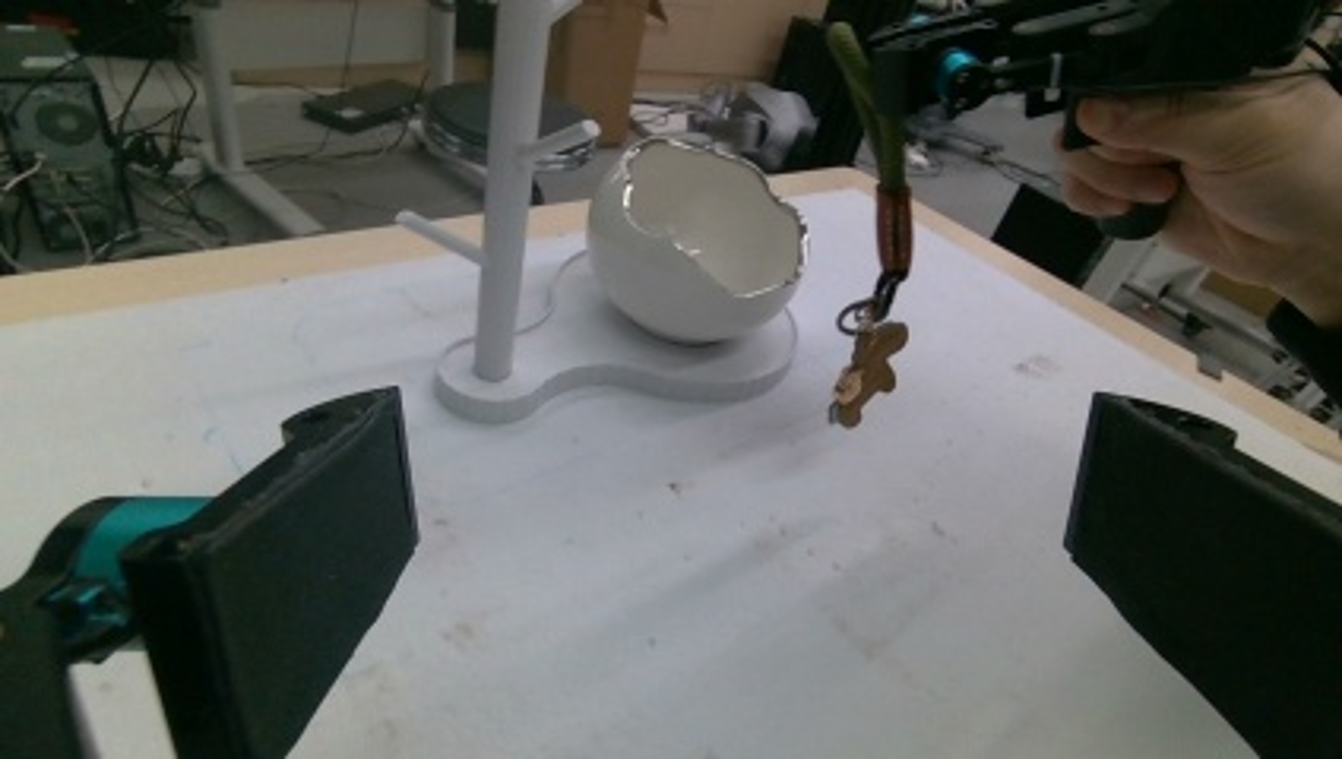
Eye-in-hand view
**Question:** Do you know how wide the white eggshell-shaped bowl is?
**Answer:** 5.0 in.

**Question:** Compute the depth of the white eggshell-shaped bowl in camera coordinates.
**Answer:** 15.0 in.

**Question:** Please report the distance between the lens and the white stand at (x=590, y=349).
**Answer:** 16.0 in.

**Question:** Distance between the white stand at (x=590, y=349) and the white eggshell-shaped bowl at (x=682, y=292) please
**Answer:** 2.7 in.

